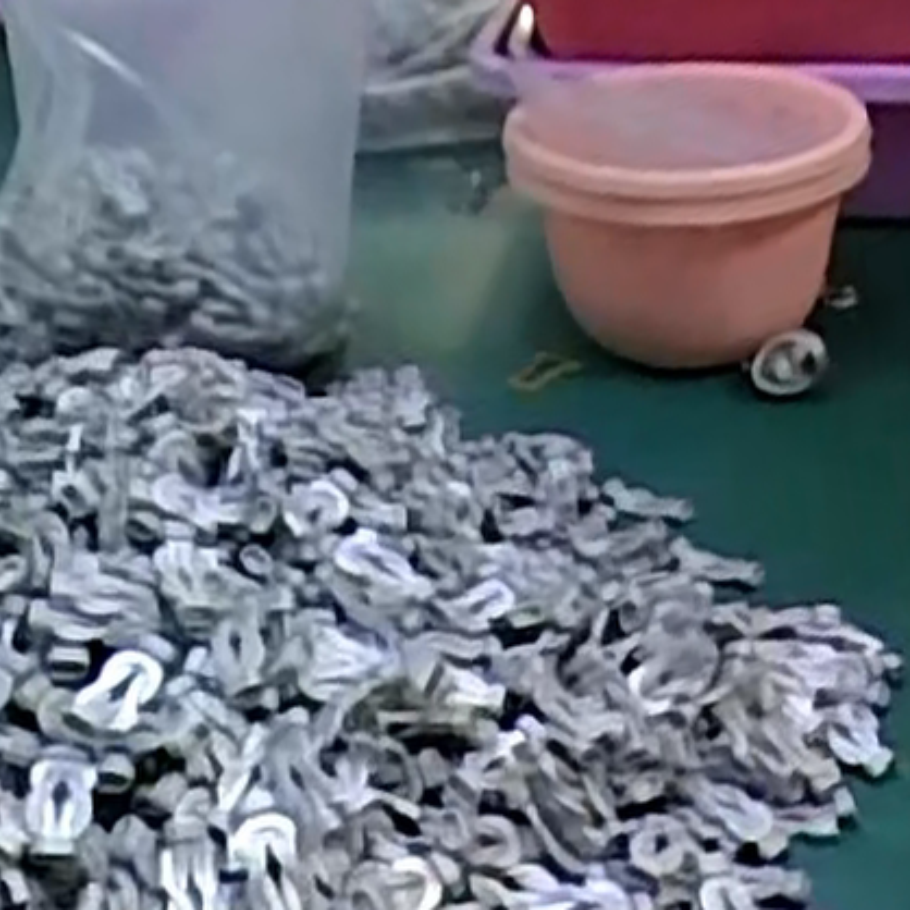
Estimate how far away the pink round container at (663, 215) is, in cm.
65.3
